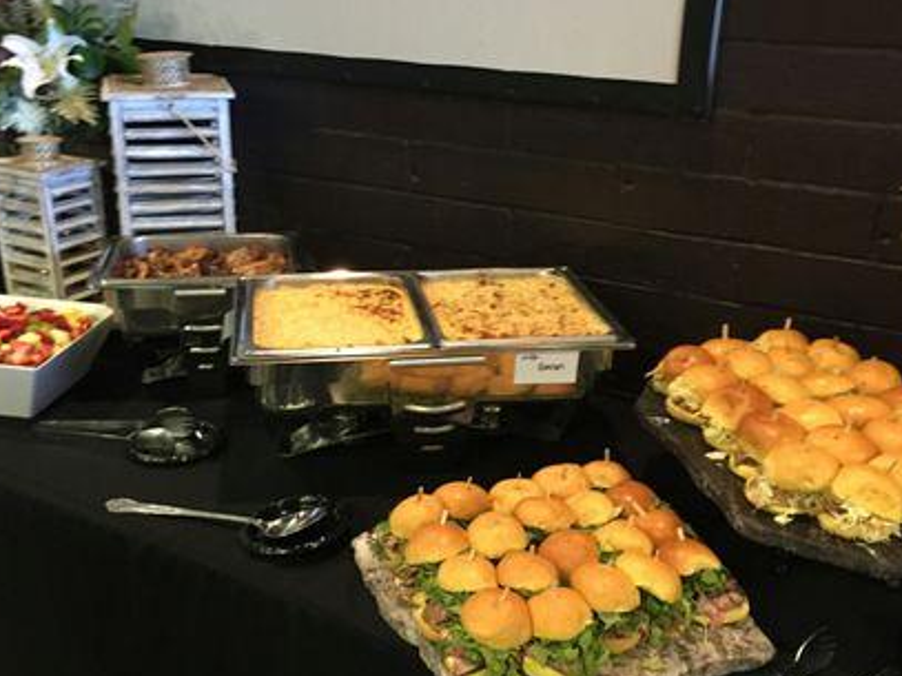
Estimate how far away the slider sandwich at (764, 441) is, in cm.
106.2
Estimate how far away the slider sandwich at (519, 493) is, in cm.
108.3
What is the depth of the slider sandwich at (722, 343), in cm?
125.7
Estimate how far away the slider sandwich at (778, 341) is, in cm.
129.0
